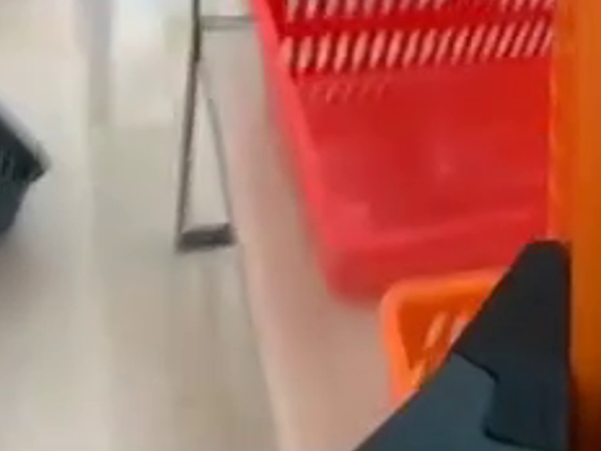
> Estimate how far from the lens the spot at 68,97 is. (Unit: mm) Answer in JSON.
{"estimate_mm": 489}
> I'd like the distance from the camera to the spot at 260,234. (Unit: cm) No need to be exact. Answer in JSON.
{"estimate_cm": 46}
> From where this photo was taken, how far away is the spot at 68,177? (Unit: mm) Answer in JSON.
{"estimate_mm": 463}
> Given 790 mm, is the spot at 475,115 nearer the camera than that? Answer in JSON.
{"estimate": true}
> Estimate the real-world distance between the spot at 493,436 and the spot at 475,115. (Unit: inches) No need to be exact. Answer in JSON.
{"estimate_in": 15}
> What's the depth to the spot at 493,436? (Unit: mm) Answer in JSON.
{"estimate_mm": 60}
